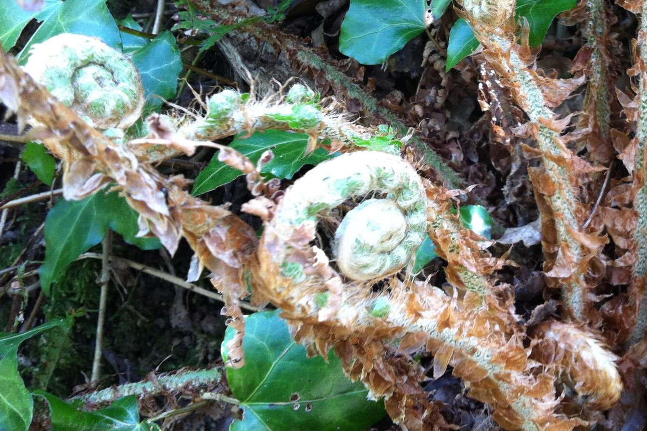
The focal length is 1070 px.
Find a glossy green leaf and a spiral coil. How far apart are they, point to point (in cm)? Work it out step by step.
Glossy green leaf: pixel (54, 10), depth: about 37.4 cm
Spiral coil: pixel (368, 221), depth: about 24.4 cm
Offset across the image: about 13.6 cm
Depth offset = 37.4 - 24.4 = 13.0 cm
Distance = sqrt(offset across the image^2 + depth offset^2) = sqrt(13.6^2 + 13.0^2) = 18.8 cm
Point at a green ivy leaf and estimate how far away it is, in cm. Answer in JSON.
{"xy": [289, 396], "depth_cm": 35.3}
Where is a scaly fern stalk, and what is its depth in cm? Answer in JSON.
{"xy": [537, 99], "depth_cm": 31.4}
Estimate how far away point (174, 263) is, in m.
0.46
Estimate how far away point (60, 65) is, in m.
0.24
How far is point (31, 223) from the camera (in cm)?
47.0
